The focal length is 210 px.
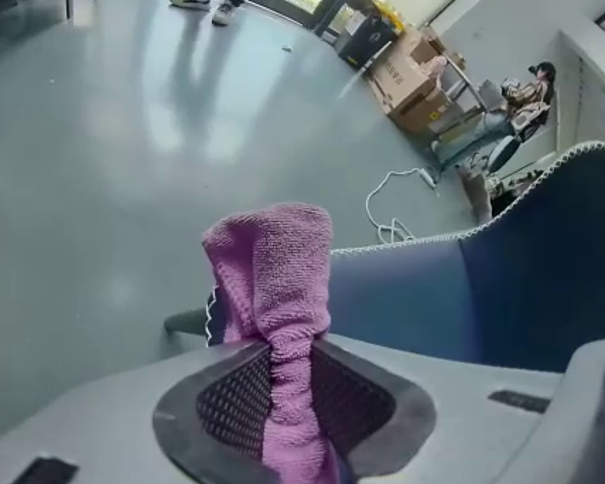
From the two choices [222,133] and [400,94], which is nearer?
[222,133]

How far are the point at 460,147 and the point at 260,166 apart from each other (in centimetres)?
221.9

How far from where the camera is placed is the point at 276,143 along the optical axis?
0.767 metres

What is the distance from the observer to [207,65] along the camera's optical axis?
2.347ft

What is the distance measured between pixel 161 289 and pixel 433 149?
268.3 centimetres

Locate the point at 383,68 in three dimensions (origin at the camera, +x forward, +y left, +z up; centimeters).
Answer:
(157.6, -77.7, 157.7)

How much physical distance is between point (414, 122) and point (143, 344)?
228.3 cm

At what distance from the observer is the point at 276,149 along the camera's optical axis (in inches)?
29.77

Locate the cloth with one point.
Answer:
[276,297]

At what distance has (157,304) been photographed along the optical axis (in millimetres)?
401

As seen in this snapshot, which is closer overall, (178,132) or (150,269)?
(150,269)

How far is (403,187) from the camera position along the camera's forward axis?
1.278 m

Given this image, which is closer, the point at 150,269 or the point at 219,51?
the point at 150,269

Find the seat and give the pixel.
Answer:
(424, 297)

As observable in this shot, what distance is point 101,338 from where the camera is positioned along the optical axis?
1.021 ft

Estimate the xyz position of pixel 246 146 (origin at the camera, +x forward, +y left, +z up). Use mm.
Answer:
(683, 191, 333)

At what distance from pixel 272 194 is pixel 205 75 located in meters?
0.617

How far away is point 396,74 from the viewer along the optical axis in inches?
58.29

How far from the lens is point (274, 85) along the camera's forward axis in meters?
0.905
